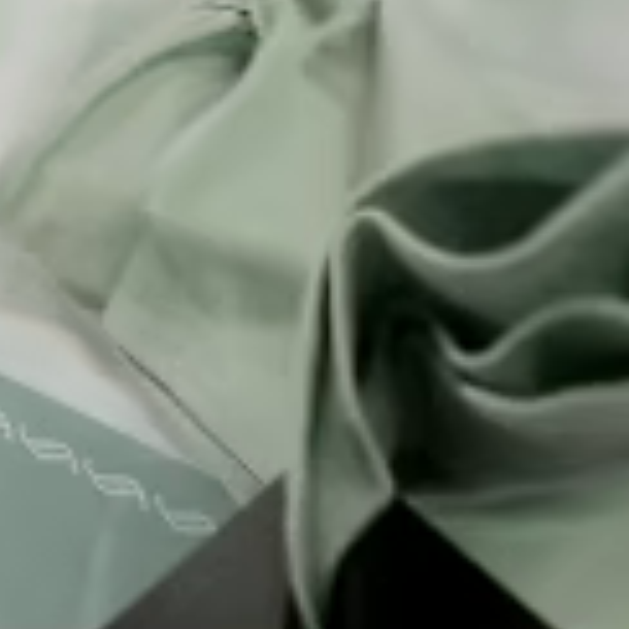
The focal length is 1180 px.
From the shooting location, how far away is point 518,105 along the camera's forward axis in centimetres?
39.8

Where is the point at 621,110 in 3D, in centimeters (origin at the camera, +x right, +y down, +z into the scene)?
(10.0, -6.6, 38.3)

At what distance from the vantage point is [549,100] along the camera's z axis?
395 millimetres

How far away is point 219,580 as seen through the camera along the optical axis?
15.0cm

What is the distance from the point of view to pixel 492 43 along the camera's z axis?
1.333 ft

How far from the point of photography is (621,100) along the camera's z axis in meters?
0.384

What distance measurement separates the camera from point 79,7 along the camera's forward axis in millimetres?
484

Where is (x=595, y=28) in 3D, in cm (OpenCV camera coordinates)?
(9.4, -9.6, 39.2)

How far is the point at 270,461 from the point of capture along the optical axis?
0.385 m

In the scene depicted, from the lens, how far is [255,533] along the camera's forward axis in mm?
166

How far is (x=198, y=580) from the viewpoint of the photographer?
5.94 inches
